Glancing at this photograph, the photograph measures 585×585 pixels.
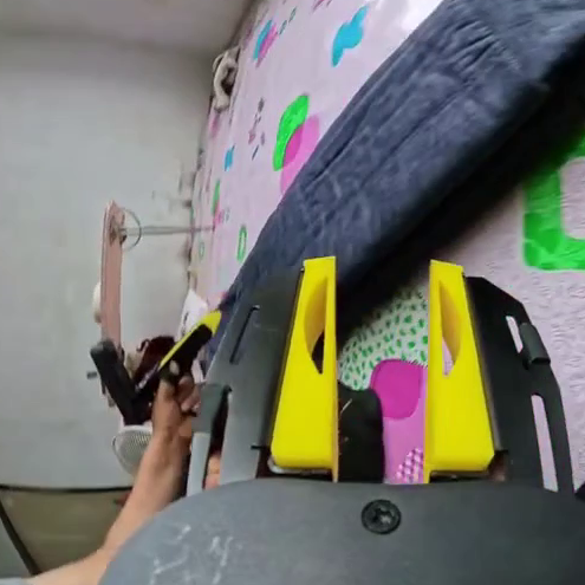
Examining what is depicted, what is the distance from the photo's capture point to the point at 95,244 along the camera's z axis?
7.029ft

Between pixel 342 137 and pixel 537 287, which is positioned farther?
pixel 342 137

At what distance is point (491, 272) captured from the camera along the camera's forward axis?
253 millimetres

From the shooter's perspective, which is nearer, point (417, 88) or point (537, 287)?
point (537, 287)

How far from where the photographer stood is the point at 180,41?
2025 millimetres

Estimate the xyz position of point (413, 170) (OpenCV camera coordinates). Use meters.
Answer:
(0.104, -0.109, 0.266)

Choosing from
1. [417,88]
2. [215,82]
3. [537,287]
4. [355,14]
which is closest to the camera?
[537,287]

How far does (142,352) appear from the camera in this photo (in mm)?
2158

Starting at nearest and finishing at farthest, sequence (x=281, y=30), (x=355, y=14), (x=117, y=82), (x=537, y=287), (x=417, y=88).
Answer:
(x=537, y=287) → (x=417, y=88) → (x=355, y=14) → (x=281, y=30) → (x=117, y=82)

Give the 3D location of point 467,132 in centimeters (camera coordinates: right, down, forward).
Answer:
(13.1, -12.4, 21.0)

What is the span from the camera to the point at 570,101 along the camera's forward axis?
167 millimetres

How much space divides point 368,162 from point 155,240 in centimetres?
227.0

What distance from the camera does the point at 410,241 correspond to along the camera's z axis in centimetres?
34.6

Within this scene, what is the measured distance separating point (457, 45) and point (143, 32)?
266.2cm

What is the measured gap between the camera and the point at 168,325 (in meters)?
2.41

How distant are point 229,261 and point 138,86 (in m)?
1.92

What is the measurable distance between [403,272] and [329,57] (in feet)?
1.66

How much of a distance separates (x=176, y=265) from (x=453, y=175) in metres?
2.38

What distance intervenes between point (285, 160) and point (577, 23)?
655 millimetres

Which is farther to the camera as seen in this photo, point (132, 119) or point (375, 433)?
point (132, 119)

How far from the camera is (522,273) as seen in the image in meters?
0.22

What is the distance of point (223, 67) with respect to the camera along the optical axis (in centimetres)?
153.0

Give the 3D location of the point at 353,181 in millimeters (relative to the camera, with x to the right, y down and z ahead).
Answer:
(66, -125, 354)
